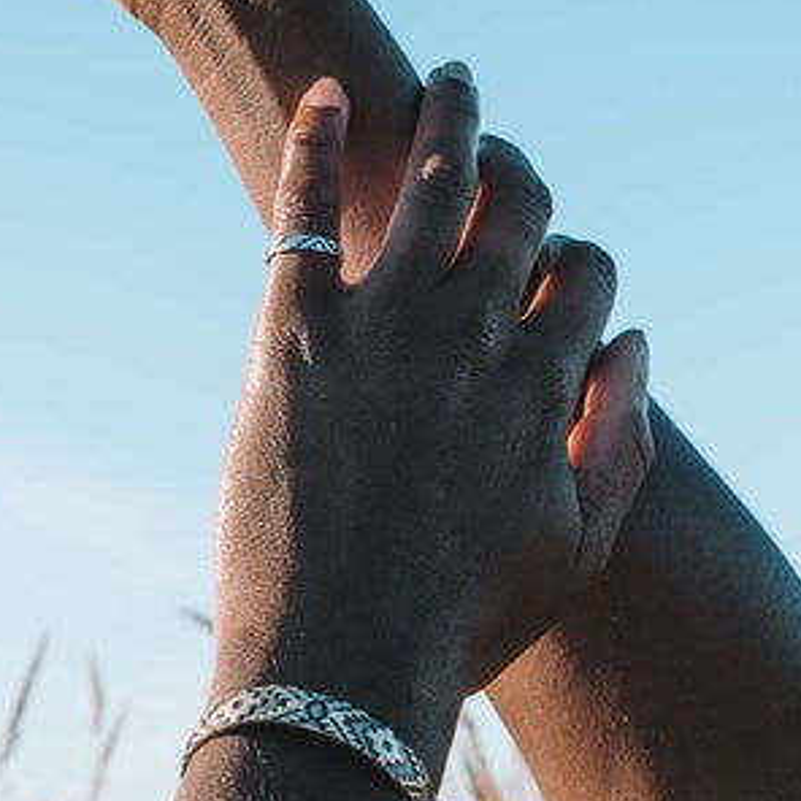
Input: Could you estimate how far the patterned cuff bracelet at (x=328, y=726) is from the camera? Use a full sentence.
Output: The distance from the camera to the patterned cuff bracelet at (x=328, y=726) is 69.6 cm.
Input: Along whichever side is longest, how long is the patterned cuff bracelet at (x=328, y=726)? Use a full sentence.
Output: Measured along its longest side, the patterned cuff bracelet at (x=328, y=726) is about 6.0 cm.
